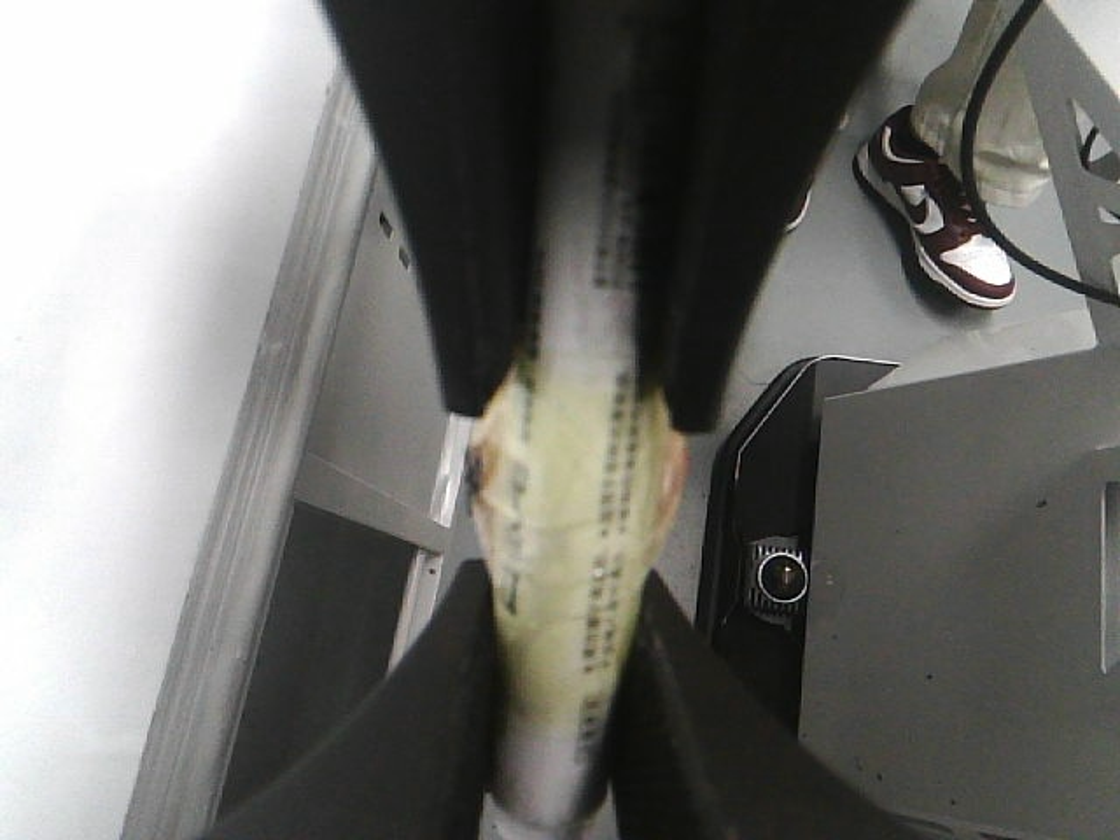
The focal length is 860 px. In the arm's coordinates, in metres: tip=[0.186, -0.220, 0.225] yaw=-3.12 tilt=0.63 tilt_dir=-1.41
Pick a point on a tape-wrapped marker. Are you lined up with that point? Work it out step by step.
Tape-wrapped marker: pixel (576, 578)
Spot straight below the gripper: (558, 630)
Gap right in the image: about 0.004 m
Gap up in the image: about 0.005 m
Image right, in the arm's axes = (cos(yaw), sin(yaw)) = (cos(-3.12), sin(-3.12)) = (-1.000, -0.022)
Image up, in the arm's axes = (-sin(yaw), cos(yaw)) = (0.022, -1.000)
Move = gap right * image right + gap up * image up = 0.004 * (-1.000, -0.022) + 0.005 * (0.022, -1.000) = (-0.004, -0.005) m
Target = tip + move = (0.186, -0.220) + (-0.004, -0.005) = (0.182, -0.225) m
Length of the move = sqrt((-0.004)^2 + (-0.005)^2) = 0.006 m
Lined up (within 0.02 m)? 0.006 < 0.02, so yes
